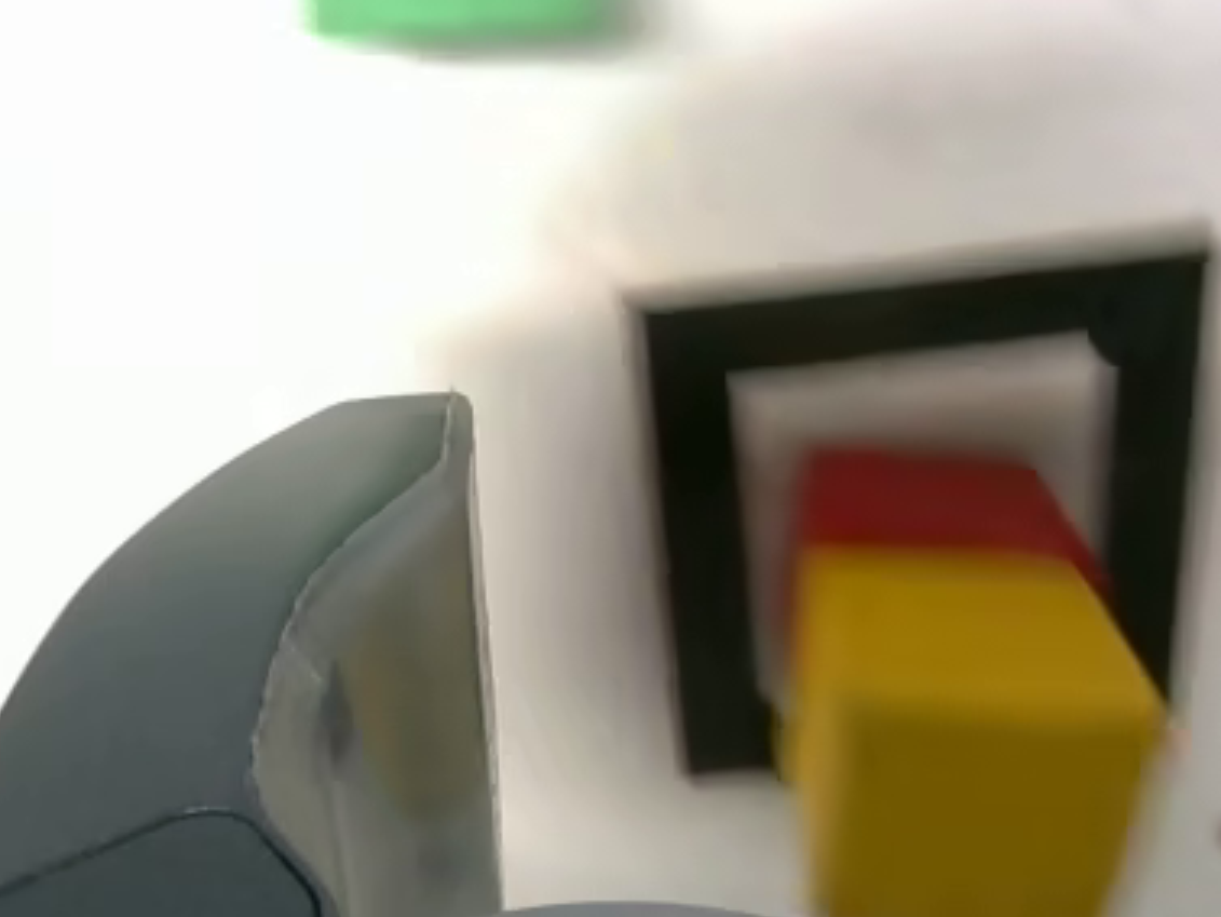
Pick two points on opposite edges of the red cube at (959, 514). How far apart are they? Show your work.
Actual size ≈ 4.4 cm
Edge pixels: (801, 494), (1078, 530)
Apparent size = √((1078 − 801)² + (530 − 494)²) = 279 px
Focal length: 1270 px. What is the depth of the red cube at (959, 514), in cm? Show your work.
Depth = focal length × actual size ÷ apparent size = 1270 × 4.4 ÷ 279 = 20.0 cm
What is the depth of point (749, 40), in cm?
20.1
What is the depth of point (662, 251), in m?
0.218
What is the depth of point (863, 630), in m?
0.180
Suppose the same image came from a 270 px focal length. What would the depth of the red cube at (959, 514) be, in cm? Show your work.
Depth = focal length × actual size ÷ apparent size = 270 × 4.4 ÷ 279 = 4.3 cm
